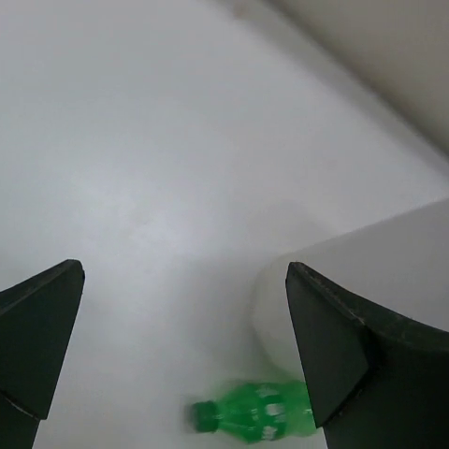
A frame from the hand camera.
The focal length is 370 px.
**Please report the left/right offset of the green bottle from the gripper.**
7.2 centimetres to the right

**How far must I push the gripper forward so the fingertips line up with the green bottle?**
1.4 centimetres

